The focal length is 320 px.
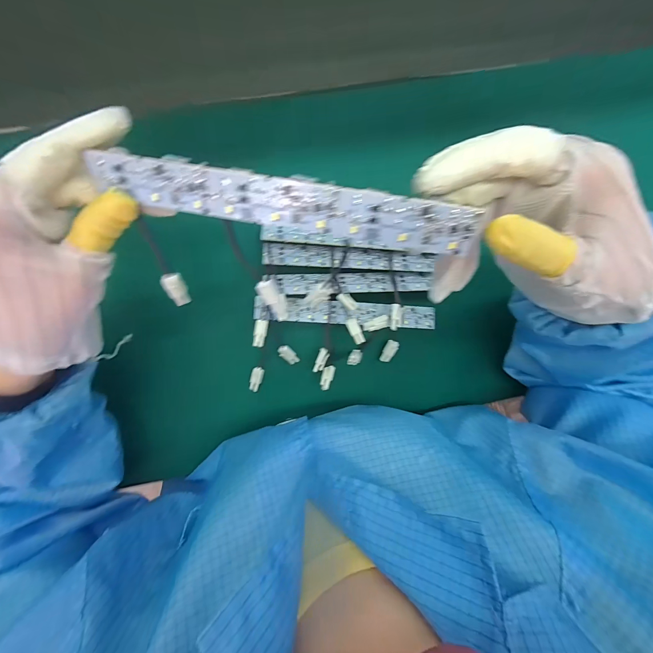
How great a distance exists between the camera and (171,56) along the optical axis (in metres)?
0.396

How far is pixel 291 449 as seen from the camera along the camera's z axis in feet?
0.811

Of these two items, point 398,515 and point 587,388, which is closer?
point 398,515

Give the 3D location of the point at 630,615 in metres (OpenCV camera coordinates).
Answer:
(0.157, 0.149, 0.165)

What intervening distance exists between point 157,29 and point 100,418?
444mm

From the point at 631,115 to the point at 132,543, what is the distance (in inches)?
37.08

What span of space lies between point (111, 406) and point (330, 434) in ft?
0.699

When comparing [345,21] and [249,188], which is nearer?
[249,188]

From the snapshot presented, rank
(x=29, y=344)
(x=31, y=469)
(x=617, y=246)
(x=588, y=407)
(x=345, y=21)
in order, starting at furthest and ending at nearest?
(x=345, y=21)
(x=588, y=407)
(x=31, y=469)
(x=29, y=344)
(x=617, y=246)

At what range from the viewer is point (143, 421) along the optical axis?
337 millimetres

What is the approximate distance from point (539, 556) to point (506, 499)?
0.105ft

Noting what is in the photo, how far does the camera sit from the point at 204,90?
42.8cm

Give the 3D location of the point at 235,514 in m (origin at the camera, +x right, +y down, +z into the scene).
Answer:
(-0.062, 0.127, 0.215)

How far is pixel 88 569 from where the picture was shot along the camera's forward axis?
21.9 cm

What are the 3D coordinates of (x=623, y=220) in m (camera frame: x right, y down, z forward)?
(0.133, -0.047, 0.143)

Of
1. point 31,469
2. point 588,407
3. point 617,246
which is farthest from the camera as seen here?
point 588,407

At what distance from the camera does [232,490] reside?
229mm

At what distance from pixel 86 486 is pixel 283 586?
0.679 ft

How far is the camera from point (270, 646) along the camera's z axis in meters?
0.148

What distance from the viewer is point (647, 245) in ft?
0.490

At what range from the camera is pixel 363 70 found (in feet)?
1.546

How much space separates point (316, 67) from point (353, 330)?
16.62 inches
